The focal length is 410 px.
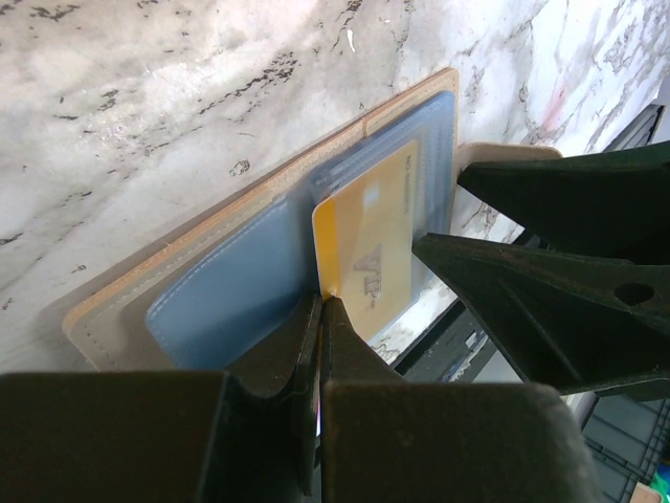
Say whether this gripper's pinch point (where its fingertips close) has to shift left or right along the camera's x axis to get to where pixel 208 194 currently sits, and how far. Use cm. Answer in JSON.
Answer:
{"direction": "left", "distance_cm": 2.7}

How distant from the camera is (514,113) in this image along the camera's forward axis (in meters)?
0.23

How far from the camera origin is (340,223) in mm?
135

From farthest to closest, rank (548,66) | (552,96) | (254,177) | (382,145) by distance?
(552,96), (548,66), (382,145), (254,177)

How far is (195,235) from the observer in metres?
0.10

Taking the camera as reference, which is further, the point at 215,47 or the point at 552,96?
the point at 552,96

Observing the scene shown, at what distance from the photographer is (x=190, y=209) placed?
103 millimetres

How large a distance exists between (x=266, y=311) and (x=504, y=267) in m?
0.09

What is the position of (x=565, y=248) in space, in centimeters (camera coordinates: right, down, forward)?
(11.1, -0.4, 19.7)

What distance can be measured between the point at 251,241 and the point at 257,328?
1.20 inches

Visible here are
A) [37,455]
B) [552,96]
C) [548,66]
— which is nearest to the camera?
[37,455]

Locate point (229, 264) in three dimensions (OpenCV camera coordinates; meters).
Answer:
(-0.030, 0.002, 0.114)

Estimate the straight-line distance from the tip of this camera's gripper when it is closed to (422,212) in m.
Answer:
0.06

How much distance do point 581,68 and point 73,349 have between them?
337 mm

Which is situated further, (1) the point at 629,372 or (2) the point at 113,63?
(1) the point at 629,372

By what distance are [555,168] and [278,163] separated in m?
0.12

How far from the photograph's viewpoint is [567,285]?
13.2cm

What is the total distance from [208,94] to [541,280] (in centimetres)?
11.9

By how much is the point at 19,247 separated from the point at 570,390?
0.568 feet

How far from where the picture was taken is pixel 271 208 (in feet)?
0.39

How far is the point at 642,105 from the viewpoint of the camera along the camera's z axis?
1.674 ft

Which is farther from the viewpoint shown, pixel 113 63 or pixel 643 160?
pixel 643 160

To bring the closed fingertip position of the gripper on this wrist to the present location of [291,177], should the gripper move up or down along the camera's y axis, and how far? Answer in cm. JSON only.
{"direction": "up", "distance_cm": 4.2}

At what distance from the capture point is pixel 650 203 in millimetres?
161

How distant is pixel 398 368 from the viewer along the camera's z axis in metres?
0.27

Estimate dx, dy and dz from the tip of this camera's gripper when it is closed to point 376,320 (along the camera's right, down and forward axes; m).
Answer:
(0.024, 0.010, 0.034)

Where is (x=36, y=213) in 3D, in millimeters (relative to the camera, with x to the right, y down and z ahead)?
(-58, -8, 78)
